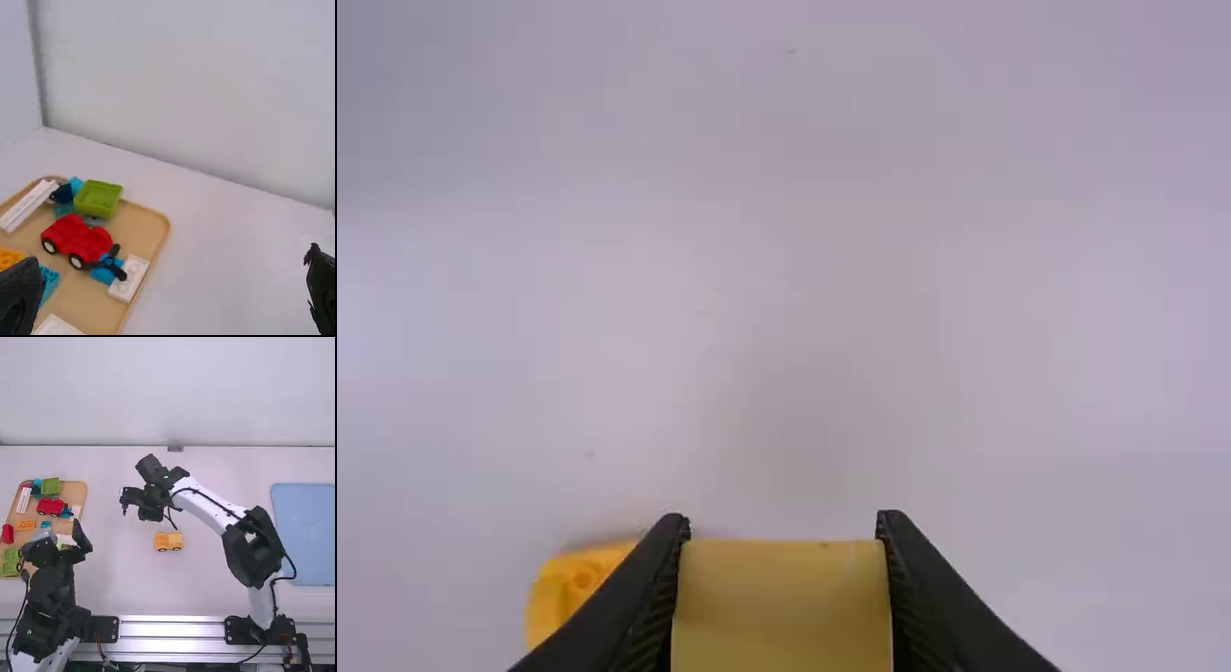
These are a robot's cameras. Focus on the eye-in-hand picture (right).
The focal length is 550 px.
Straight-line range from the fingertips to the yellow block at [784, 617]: 1.9 cm.
